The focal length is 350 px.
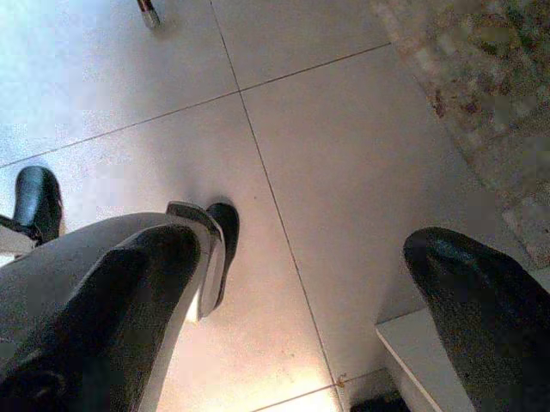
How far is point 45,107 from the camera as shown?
61.0cm

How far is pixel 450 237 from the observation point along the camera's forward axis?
85mm

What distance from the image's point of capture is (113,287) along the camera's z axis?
67 millimetres

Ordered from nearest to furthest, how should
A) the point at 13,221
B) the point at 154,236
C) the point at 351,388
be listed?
the point at 154,236, the point at 13,221, the point at 351,388

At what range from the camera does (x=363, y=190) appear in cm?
63.2

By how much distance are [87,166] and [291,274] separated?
41.5 cm

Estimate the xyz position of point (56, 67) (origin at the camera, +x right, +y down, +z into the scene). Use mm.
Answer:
(-384, -238, 608)

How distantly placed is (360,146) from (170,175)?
13.64 inches

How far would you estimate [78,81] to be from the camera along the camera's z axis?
2.000 feet

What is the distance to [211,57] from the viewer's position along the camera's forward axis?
611mm

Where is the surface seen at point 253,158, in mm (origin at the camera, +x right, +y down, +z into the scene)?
(-38, -79, 623)

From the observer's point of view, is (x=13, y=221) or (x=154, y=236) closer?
(x=154, y=236)

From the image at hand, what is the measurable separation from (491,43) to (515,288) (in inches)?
29.06

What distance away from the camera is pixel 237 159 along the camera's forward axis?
622mm

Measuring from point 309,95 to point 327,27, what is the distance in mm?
127

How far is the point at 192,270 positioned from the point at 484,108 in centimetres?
69.9

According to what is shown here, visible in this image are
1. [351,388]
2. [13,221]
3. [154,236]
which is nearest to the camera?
[154,236]

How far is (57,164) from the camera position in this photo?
0.614 m

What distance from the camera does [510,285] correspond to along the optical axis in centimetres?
6.6

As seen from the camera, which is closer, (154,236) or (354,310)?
(154,236)

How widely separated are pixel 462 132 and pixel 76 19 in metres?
0.723

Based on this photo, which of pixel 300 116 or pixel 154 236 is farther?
pixel 300 116

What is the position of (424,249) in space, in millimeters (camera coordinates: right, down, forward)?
(39, 12, 90)
